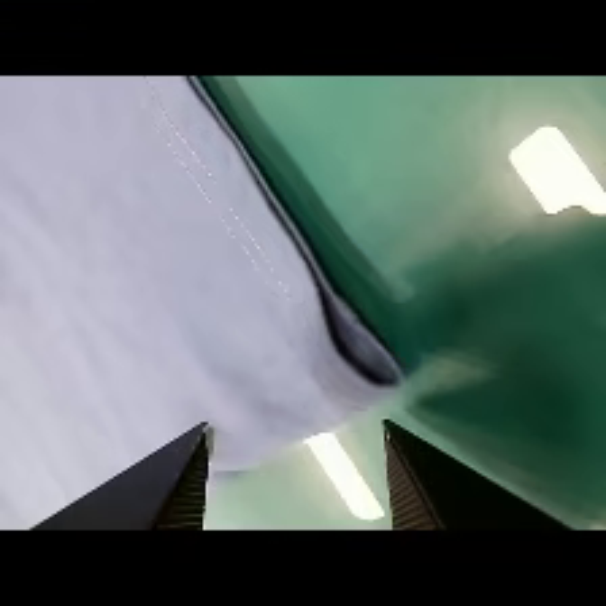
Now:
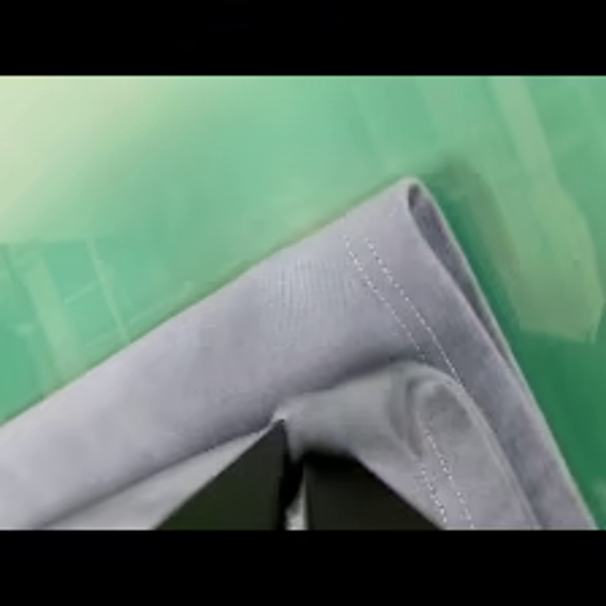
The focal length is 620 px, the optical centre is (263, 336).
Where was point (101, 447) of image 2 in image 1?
out of view
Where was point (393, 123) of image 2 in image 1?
out of view
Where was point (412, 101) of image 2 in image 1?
out of view
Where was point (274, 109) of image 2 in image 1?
out of view
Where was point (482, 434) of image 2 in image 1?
out of view
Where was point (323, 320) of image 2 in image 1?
out of view
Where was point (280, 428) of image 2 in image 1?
on the gripper
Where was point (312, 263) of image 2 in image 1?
out of view
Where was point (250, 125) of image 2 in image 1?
out of view
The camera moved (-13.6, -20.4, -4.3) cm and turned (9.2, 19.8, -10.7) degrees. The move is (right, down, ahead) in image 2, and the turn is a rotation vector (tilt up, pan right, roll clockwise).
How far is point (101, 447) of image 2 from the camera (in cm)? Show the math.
In image 1: out of view, so can't triangulate
Depth by eye ~ 23.4 cm
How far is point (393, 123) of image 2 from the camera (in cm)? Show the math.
In image 1: out of view, so can't triangulate
Depth by eye ~ 18.6 cm
